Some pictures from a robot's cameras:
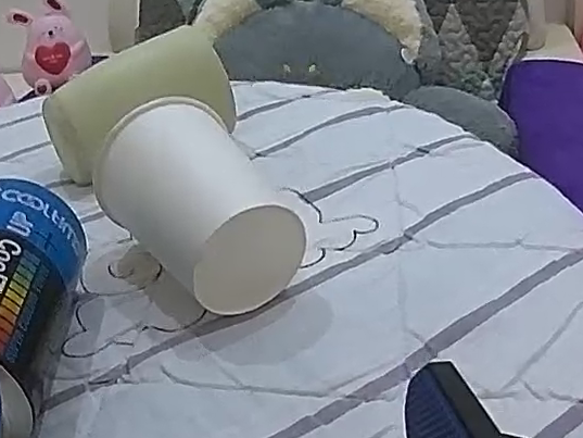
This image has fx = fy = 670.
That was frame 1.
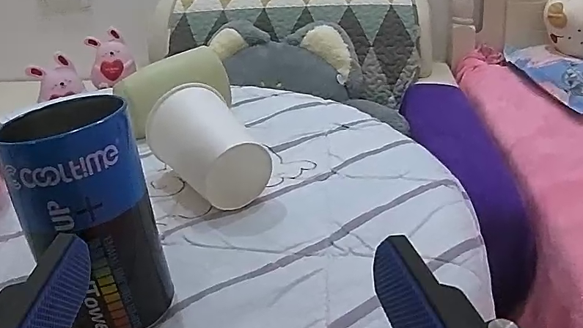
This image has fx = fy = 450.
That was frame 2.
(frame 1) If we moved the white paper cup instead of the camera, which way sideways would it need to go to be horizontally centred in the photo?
right
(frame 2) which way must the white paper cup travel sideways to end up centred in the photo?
right
